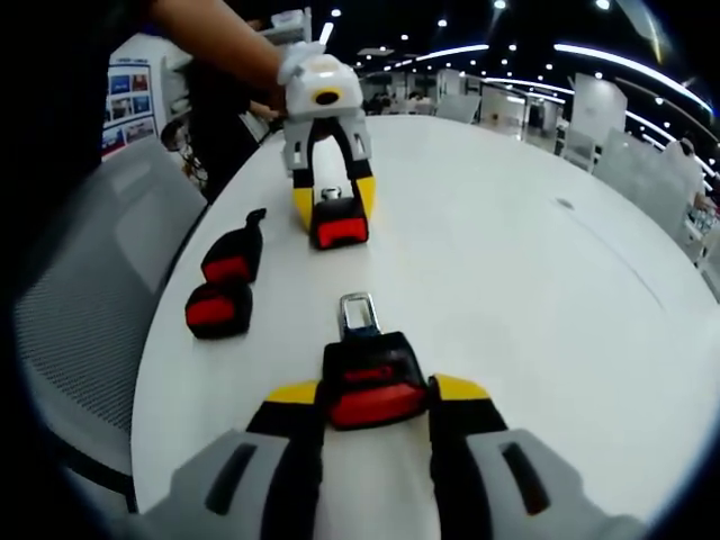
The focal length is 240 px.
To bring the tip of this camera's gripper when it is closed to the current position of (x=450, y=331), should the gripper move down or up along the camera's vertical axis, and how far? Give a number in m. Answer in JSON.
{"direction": "up", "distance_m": 0.025}

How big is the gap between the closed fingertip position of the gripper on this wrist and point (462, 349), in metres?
0.06

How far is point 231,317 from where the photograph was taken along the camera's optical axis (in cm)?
13.9

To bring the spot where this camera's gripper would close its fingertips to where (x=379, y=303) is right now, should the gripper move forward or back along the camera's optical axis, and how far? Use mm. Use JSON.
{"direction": "forward", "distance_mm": 46}

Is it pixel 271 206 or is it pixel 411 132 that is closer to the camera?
pixel 271 206

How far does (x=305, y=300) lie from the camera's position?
17.6cm

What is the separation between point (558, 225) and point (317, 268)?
32.3cm

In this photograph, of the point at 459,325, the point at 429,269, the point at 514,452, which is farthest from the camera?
the point at 429,269

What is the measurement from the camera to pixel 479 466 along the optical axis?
1.69 inches

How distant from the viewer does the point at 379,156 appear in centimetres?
47.3

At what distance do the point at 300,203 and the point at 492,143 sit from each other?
774 millimetres

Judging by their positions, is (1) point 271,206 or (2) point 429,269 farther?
(1) point 271,206

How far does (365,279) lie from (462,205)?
18.3cm

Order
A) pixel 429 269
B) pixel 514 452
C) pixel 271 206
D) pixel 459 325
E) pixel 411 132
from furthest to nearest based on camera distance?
pixel 411 132 > pixel 271 206 > pixel 429 269 > pixel 459 325 > pixel 514 452

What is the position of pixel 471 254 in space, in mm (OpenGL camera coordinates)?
(97, 20, -207)

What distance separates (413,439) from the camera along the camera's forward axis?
10.0cm

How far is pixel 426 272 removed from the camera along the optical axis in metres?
0.19

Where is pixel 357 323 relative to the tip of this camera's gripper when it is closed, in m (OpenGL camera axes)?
(-0.011, 0.030, -0.031)

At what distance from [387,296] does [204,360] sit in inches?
5.83

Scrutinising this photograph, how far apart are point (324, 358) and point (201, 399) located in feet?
0.31

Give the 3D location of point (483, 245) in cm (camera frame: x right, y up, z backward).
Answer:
(11.4, 3.0, -21.6)

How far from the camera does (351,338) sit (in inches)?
5.64

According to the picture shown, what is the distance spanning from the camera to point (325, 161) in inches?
18.70

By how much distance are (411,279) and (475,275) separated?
57 millimetres

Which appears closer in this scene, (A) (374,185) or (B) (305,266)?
(B) (305,266)

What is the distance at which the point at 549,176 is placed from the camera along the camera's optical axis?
435 millimetres

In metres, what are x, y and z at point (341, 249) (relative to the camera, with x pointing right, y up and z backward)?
(-0.025, 0.025, -0.221)
